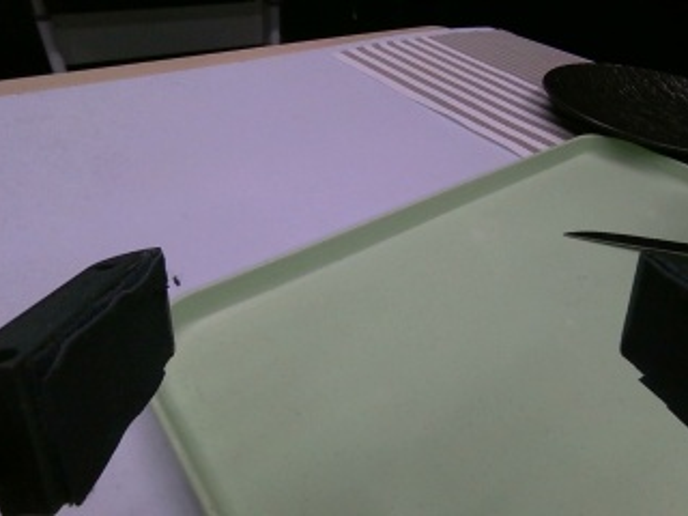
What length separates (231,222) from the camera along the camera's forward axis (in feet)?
0.904

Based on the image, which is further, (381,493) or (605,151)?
(605,151)

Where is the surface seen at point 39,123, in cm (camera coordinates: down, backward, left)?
(-10.2, -36.3, 23.0)

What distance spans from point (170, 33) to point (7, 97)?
1324 mm

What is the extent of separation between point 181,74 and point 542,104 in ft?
1.142

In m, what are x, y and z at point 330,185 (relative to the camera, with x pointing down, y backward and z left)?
(-0.048, -0.311, 0.009)

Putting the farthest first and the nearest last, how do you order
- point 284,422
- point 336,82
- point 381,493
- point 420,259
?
point 336,82 > point 420,259 > point 284,422 > point 381,493

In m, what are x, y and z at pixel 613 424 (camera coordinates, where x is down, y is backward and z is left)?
(0.067, -0.180, -0.108)

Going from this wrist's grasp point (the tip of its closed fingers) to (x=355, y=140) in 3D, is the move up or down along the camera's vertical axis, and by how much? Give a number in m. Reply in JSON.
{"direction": "up", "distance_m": 0.093}

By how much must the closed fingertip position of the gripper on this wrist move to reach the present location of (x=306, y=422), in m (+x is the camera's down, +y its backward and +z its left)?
(0.061, -0.068, 0.029)

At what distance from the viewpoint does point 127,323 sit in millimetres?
74

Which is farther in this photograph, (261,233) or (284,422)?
(261,233)

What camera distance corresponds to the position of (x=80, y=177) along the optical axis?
1.005ft

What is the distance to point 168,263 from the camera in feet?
0.811

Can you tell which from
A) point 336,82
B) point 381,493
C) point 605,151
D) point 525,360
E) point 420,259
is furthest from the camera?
point 336,82

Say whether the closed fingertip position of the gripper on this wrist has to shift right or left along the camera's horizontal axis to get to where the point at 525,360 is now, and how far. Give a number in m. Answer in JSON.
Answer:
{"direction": "right", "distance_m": 0.066}

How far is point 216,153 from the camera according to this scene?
1.107 feet

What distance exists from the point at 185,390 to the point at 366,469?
0.259 ft

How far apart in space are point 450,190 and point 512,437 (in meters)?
0.157

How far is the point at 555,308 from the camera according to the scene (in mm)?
229

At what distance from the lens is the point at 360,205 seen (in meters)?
0.295

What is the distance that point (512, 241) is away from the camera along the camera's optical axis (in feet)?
0.881

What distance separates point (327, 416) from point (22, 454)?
0.437 ft

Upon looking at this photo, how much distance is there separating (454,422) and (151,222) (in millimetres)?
199

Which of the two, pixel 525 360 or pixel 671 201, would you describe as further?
pixel 671 201

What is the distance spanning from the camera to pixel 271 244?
0.262 meters

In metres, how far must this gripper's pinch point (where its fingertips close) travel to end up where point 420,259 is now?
0.144
